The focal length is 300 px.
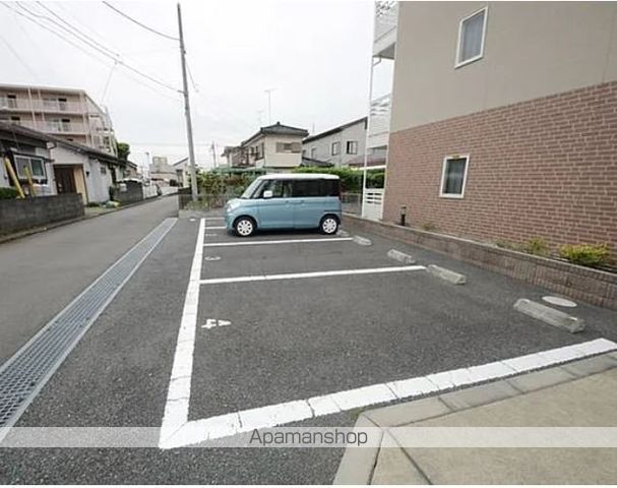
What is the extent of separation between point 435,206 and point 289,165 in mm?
17130

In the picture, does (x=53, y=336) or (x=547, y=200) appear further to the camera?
(x=547, y=200)

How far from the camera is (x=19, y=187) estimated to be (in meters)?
10.1

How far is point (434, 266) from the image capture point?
16.8ft

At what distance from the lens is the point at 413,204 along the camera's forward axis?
8.27 m

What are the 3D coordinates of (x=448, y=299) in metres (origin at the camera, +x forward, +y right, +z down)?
(3.94, 1.82, 0.72)

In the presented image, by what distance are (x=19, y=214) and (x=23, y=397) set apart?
9.64 meters

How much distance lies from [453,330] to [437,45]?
6976 mm

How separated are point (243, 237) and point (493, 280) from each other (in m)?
5.88

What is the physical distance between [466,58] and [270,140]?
1787cm

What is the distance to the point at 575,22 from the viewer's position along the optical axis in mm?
4527

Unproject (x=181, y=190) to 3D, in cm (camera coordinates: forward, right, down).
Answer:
(1592, -666, -280)

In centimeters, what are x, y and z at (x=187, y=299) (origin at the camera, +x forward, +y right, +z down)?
(393, -156, 72)

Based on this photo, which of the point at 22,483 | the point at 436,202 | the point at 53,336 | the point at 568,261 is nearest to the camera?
the point at 22,483

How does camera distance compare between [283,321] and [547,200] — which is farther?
[547,200]

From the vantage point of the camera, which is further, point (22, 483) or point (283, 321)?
point (283, 321)

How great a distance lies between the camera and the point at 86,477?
154 centimetres

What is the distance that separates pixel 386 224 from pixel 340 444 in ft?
22.6

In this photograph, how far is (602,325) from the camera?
3.21 m

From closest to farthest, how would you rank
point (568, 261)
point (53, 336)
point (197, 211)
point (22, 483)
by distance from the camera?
point (22, 483) → point (53, 336) → point (568, 261) → point (197, 211)

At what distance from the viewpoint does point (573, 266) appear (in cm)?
397

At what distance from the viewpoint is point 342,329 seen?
3135mm

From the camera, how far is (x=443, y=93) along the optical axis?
7098mm
